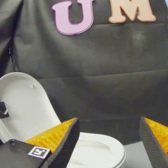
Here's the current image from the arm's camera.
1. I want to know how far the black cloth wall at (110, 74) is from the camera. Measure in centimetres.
76.0 centimetres
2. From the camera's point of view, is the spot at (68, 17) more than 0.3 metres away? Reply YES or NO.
YES
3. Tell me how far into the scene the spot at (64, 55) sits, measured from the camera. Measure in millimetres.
789 millimetres
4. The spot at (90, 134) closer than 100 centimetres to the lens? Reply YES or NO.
YES
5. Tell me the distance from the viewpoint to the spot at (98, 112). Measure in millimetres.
836 millimetres
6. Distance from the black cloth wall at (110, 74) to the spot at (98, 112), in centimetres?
30.2 centimetres
